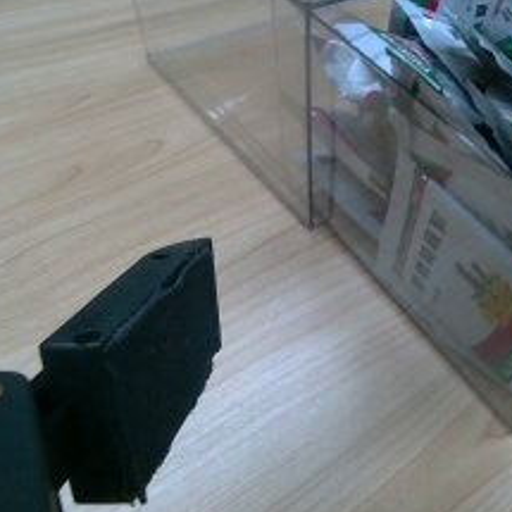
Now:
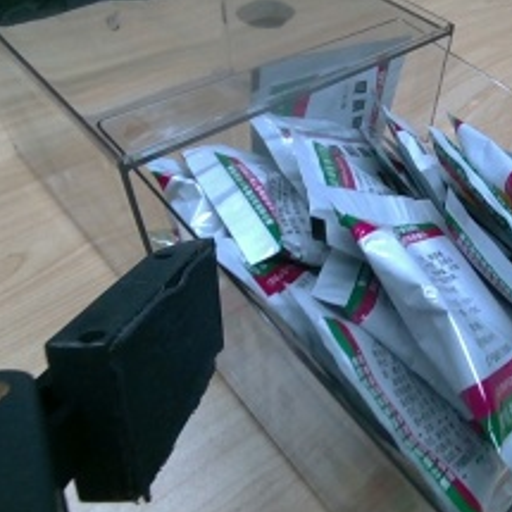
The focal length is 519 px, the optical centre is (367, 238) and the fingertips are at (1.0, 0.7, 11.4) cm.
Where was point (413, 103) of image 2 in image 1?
out of view
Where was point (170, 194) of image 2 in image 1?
[324, 57]
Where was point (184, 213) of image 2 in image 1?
[338, 73]
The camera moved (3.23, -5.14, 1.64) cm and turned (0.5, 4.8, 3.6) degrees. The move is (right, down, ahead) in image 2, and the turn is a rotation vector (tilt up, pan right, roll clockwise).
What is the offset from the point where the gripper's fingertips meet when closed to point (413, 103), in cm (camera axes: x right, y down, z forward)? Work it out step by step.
Match in image 1: out of view, so can't triangulate
Depth by eye ≈ 24.8 cm
Right of the camera = (x − centre x) × depth / focal length = (413 − 367) × 24.8 / 519 = 2.2 cm
Down from the camera = (y − centre y) × depth / focal length = (103 − 238) × 24.8 / 519 = -6.5 cm
Offset = (right, down, depth) − fingertips = (2.2, -6.5, 24.8) − (1.0, 0.7, 11.4) = (1.2, -7.2, 13.4) cm
Between the fingers? no
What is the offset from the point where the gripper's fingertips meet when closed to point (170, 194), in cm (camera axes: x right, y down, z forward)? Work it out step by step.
Match in image 1: (324, 57)
Lens distortion: small
Corrected for the turn = (324, 57) rotated by (-0.5, -4.8, -3.6) degrees = (269, 64)
Disparity in y = 64 − 194 = -130 px
Pixels from centre = 64 − 238 = -174 px
Depth = (focal length × move down − pixels from centre × move ahead) / disparity = (519 × (-5.14) − (-174) × 1.64) / (-130) = (-2667.66 − (-285.36)) / (-130) = -2382.3 / (-130) = 18.3 cm
Right of the camera = (x − centre x) × depth / focal length = (170 − 367) × 18.3 / 519 = -6.9 cm
Down from the camera = (y − centre y) × depth / focal length = (194 − 238) × 18.3 / 519 = -1.6 cm
Offset = (right, down, depth) − fingertips = (-6.9, -1.6, 18.3) − (1.0, 0.7, 11.4) = (-7.9, -2.3, 6.9) cm
Between the fingers? no
